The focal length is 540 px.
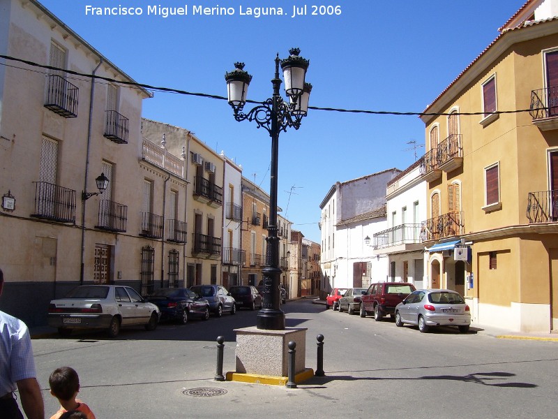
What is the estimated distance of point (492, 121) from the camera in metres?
20.0

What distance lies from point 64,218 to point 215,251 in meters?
17.5

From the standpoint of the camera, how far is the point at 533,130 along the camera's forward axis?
59.1 ft

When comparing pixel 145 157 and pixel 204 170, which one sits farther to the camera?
pixel 204 170

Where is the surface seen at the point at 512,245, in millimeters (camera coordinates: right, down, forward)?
(7943, 1223, 18281)

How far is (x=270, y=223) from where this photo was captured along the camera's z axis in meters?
9.12

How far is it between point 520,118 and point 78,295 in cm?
1509

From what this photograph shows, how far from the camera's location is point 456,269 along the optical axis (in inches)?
995

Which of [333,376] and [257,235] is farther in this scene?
[257,235]

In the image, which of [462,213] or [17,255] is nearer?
[17,255]

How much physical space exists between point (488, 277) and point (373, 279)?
18.2 meters

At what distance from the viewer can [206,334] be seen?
53.0 feet

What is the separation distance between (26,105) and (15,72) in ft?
3.32

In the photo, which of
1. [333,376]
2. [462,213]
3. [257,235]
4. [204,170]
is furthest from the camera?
[257,235]

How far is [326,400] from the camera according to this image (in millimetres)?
7492

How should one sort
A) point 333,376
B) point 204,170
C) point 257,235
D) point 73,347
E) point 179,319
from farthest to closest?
point 257,235 → point 204,170 → point 179,319 → point 73,347 → point 333,376

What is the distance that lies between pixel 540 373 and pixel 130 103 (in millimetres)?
19578

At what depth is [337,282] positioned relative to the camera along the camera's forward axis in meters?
46.8

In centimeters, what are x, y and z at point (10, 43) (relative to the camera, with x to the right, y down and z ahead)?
(-794, -489, 1586)

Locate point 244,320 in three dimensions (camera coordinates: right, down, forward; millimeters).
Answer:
(-1434, 4591, 22297)

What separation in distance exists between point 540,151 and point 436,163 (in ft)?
24.7

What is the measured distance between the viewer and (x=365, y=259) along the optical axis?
40.4 metres

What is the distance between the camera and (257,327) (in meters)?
8.88
